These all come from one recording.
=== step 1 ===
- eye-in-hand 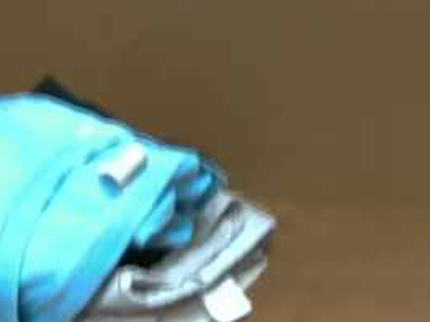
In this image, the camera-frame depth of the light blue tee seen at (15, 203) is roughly 34.6 centimetres.
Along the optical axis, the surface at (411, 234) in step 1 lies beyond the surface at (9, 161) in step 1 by 15.5 centimetres.
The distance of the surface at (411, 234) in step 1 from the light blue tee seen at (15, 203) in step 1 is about 37.3 centimetres.
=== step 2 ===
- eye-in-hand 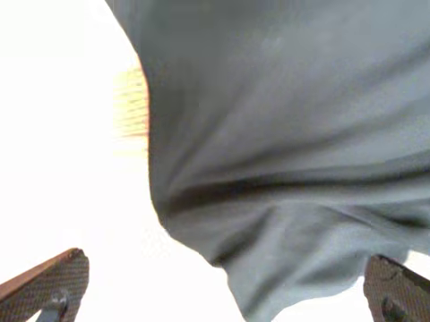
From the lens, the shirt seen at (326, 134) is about 19.5 centimetres away.
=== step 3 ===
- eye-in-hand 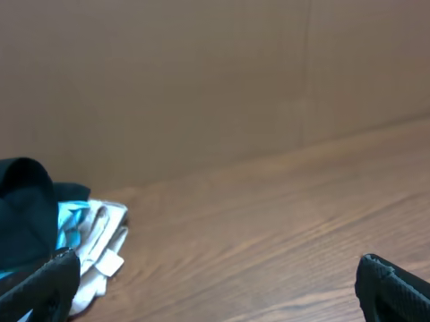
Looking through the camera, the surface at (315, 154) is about 67.9 centimetres away.
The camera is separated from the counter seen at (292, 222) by 49.0 centimetres.
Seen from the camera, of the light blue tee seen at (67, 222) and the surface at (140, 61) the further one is the surface at (140, 61).
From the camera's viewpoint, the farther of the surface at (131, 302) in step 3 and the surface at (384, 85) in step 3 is the surface at (384, 85) in step 3.
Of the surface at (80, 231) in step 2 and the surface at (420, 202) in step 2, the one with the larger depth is the surface at (80, 231) in step 2.
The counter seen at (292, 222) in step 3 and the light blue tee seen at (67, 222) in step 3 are 34.3 centimetres apart.
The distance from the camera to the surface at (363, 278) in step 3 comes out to 9.0 centimetres.
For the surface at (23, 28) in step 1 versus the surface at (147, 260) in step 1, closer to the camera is the surface at (147, 260) in step 1.
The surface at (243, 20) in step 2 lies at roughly 17.2 centimetres from the camera.
